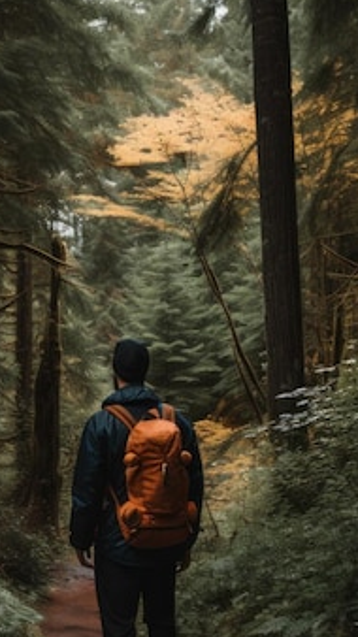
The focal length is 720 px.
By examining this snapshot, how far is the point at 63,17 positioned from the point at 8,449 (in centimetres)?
930

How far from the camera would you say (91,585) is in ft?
34.8

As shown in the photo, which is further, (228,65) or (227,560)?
(228,65)

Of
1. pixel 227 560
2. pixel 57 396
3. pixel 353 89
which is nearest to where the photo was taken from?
pixel 227 560

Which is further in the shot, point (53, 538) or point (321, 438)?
point (53, 538)

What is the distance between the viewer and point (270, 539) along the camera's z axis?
6091 mm

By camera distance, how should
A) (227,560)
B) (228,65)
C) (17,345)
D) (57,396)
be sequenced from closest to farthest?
(227,560)
(57,396)
(17,345)
(228,65)

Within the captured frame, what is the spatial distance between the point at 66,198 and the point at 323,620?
11.1 meters

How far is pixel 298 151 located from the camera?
13049 mm

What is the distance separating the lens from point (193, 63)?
899 inches

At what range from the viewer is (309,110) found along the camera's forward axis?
1188cm

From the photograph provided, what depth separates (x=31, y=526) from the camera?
12425mm

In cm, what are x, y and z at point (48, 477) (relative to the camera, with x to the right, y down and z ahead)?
(-242, 293, 1308)

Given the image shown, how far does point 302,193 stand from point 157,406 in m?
11.3

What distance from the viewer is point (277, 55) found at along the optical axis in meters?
8.11

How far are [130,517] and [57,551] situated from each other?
28.7 ft

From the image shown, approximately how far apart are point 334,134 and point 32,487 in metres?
8.11

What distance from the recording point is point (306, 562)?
483cm

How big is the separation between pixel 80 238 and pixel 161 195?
12.9 metres

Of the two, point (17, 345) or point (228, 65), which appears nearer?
point (17, 345)

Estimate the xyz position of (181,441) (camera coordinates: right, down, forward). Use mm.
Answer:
(12, 706, 4119)

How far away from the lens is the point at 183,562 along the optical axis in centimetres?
434

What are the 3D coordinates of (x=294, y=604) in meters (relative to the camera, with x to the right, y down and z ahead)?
(0.69, 1.71, 4.37)
